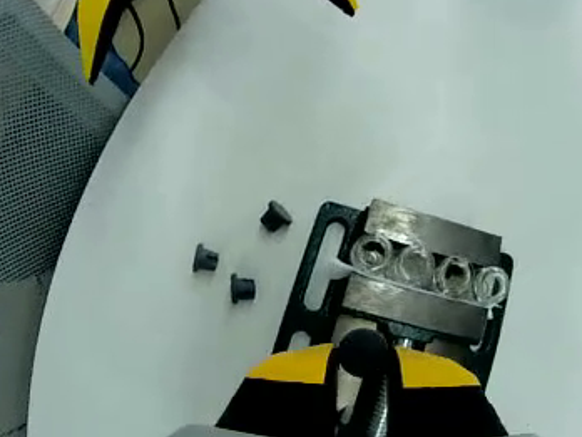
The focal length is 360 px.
closest to lens, the point at x=310, y=89 or the point at x=497, y=196	the point at x=497, y=196
more distant of the point at x=330, y=258 / the point at x=418, y=379	the point at x=330, y=258
depth at the point at x=435, y=92	25 centimeters
the point at x=260, y=238 range from camera	23 centimeters
